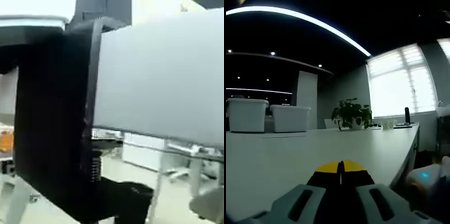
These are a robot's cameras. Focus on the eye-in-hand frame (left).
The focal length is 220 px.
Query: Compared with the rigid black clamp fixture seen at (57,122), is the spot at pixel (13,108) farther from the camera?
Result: Yes
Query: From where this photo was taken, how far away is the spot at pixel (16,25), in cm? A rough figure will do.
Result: 6 centimeters
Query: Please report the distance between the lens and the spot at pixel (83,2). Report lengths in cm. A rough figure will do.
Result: 7 centimeters
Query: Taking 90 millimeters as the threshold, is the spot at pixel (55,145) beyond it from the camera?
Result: No
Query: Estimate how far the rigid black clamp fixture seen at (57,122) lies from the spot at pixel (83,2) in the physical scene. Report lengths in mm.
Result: 43 millimeters
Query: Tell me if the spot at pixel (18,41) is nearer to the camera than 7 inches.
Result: Yes
